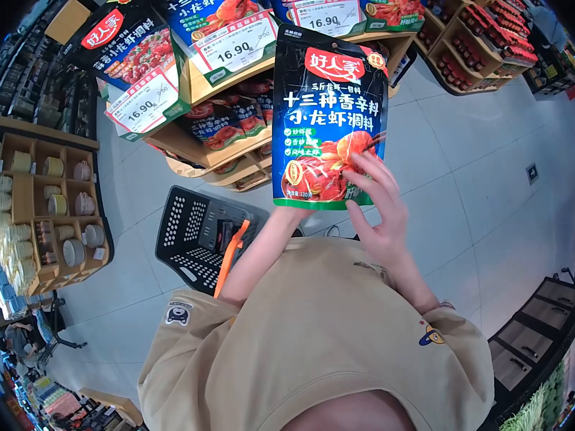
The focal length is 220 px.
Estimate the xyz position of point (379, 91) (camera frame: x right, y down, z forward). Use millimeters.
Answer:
(139, -191, 278)

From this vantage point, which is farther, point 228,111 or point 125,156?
point 125,156

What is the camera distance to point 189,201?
44.74 inches

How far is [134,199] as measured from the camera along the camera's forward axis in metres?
1.584

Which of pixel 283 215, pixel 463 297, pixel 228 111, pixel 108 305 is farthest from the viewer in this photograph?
pixel 108 305

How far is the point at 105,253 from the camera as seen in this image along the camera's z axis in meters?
1.557

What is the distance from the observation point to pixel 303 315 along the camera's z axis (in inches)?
8.56

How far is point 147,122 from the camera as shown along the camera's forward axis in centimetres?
36.3

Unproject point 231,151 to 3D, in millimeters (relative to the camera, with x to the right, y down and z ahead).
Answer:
(-204, -233, 762)

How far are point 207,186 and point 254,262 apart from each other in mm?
1317

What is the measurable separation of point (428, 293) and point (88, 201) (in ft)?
8.136

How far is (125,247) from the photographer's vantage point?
1595 millimetres

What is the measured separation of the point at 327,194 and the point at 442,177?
1686 mm

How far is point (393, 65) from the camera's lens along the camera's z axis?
52.5 centimetres

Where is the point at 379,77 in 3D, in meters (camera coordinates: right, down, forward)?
(0.143, -0.218, 0.275)

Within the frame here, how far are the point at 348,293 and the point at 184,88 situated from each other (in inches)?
18.28

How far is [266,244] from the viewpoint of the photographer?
0.363 metres

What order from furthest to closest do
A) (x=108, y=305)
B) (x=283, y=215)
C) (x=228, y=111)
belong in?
(x=108, y=305) → (x=228, y=111) → (x=283, y=215)

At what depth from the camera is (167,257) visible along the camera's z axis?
1011 mm

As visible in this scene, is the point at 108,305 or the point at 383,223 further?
the point at 108,305

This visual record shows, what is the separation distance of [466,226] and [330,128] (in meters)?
1.800

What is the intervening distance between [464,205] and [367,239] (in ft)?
5.701
